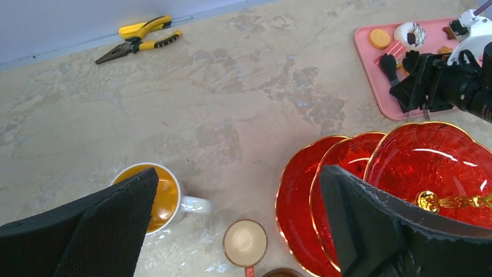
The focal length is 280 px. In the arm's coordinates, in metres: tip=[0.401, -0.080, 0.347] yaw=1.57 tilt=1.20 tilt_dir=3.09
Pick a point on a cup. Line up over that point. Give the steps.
Cup: pixel (167, 196)
Going straight down, the gripper lands at: (223, 211)
Gap right in the picture ≈ -0.088 m
Gap up in the picture ≈ 0.020 m
Picture right, in the arm's axes = (cos(yaw), sin(yaw)) = (cos(1.57), sin(1.57)) = (0.001, 1.000)
Picture up, in the arm's axes = (-sin(yaw), cos(yaw)) = (-1.000, 0.001)
Move = gap right × picture right + gap up × picture up = -0.088 × (0.001, 1.000) + 0.020 × (-1.000, 0.001) = (-0.020, -0.088) m
Goal = tip + move = (0.401, -0.080) + (-0.020, -0.088) = (0.381, -0.168) m
Length of the move = √((-0.020)² + (-0.088)²) = 0.090 m
Lined up before the move (within 0.02 m)? 0.090 ≥ 0.02, so no
